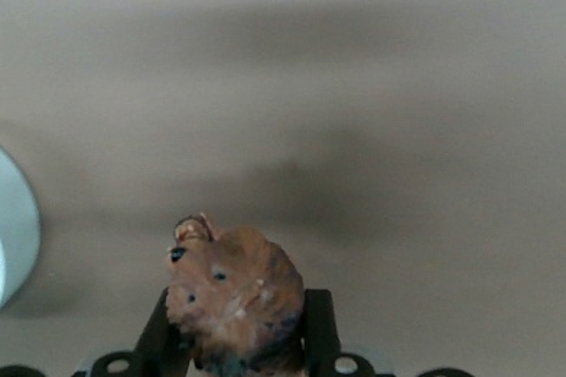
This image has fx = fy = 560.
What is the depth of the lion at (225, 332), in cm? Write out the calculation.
Actual size ≈ 2.8 cm
Opposite edges: (181, 334), (298, 330)
Apparent size = √((298 − 181)² + (334 − 330)²) = 117 px
Depth = focal length × actual size ÷ apparent size = 560 × 2.8 ÷ 117 = 13.4 cm
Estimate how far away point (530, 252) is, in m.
0.284
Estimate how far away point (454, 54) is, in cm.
25.8
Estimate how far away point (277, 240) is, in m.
0.289
